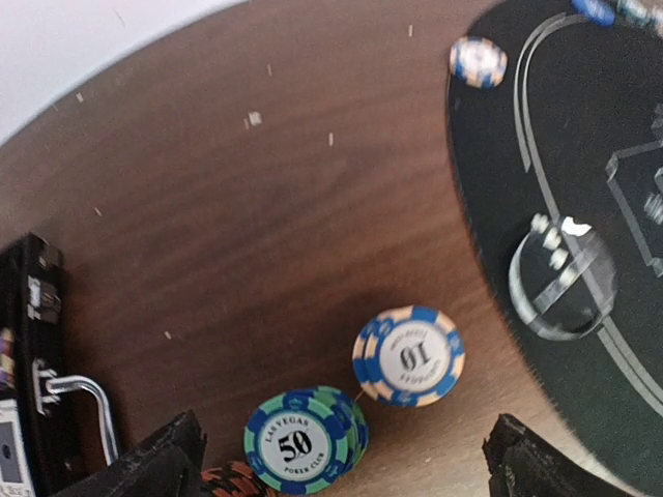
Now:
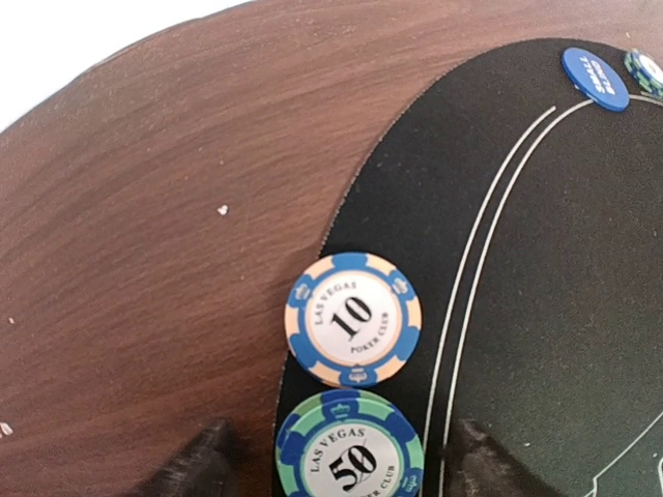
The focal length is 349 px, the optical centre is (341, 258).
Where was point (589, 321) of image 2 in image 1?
[588, 89]
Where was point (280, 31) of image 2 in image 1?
out of view
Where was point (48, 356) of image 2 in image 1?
[304, 79]
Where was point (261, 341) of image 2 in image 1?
[437, 69]
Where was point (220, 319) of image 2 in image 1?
[416, 61]
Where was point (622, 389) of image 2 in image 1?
[615, 122]
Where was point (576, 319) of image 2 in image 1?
[580, 86]
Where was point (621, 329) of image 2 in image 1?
[608, 99]
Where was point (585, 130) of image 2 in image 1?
[583, 27]
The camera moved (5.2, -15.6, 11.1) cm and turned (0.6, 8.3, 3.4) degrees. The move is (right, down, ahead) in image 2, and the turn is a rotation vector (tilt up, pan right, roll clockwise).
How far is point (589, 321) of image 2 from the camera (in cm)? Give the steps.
Match in image 1: (588, 89)
Lens distortion: too large to triangulate
Estimated depth ≈ 10.7 cm
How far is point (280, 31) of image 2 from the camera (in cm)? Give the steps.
Match in image 1: out of view, so can't triangulate
Estimated depth ≈ 15.3 cm
